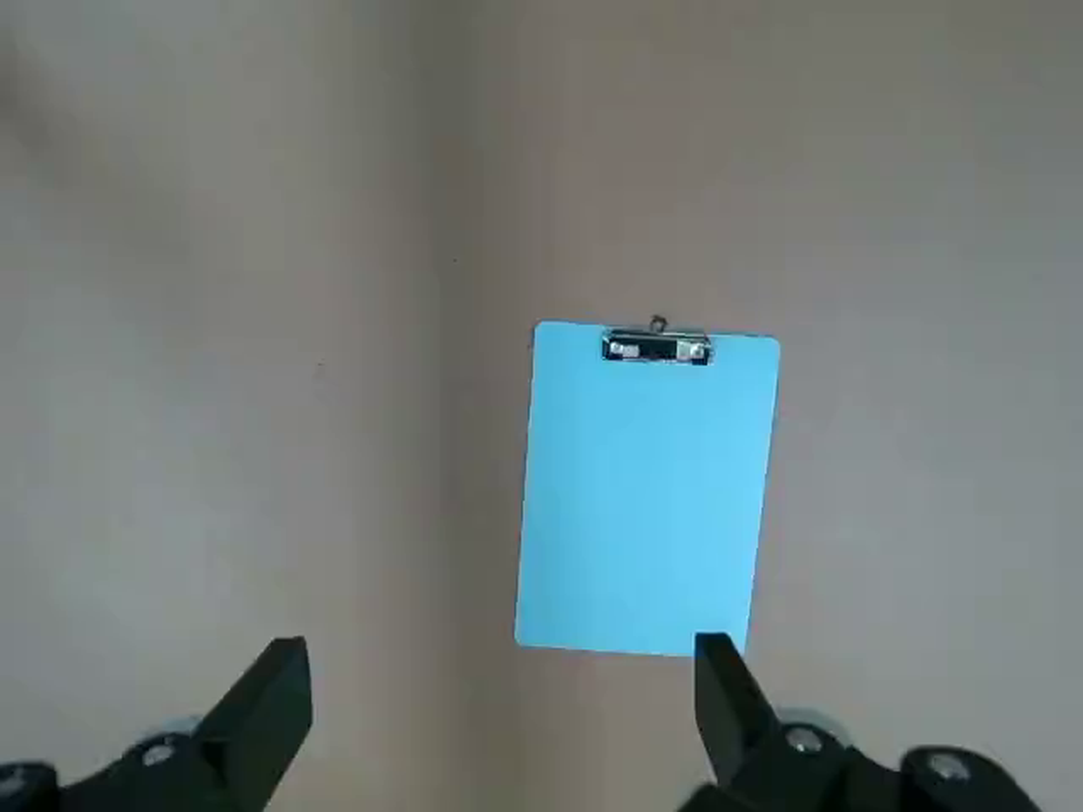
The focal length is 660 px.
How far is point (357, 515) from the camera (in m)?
0.61
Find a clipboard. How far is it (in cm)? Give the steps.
Pixel: (652, 418)
Opposite edges: (636, 653), (658, 317)
Size in pixels = sqrt((658 - 636)^2 + (653 - 317)^2) = 337 px
Physical size ≈ 32.1 cm
Distance = focal length * physical size / size in pixels = 660 * 32.1 / 337 = 62.9 cm
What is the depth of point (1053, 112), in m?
0.56
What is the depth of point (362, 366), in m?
0.59
